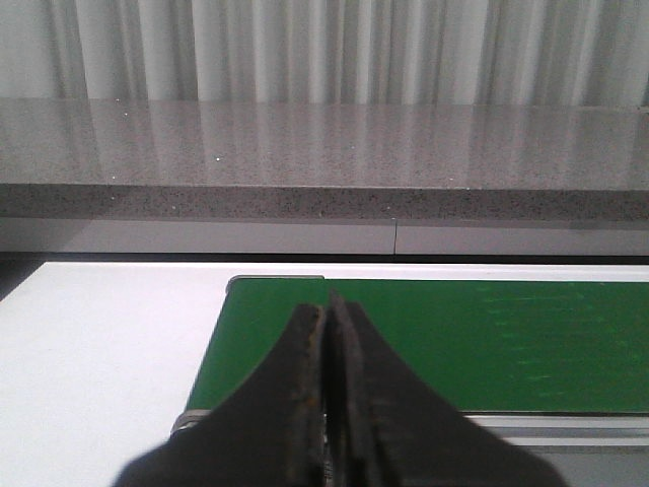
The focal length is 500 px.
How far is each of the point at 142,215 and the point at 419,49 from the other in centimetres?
65.9

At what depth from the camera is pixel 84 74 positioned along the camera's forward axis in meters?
1.008

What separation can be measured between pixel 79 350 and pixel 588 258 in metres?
0.554

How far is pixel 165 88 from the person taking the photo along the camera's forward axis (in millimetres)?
1037

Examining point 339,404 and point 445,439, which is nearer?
point 445,439

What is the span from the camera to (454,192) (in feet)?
1.827

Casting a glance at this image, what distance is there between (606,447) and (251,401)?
0.284 metres

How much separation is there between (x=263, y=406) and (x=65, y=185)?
1.839 feet

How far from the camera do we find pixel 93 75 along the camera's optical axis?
1.008 m

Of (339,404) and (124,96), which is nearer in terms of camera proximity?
(339,404)

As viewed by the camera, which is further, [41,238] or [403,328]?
[41,238]

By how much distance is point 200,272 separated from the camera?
568mm

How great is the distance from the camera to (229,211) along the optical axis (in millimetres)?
570

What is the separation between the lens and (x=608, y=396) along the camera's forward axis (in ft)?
0.944

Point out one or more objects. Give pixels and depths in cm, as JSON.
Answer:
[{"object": "belt", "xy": [487, 340], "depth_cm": 33.9}]

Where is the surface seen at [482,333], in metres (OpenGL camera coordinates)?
(0.109, -0.078, -0.346)

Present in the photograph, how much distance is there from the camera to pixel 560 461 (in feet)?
0.940

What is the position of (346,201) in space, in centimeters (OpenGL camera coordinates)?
(2.4, 2.2, -56.3)
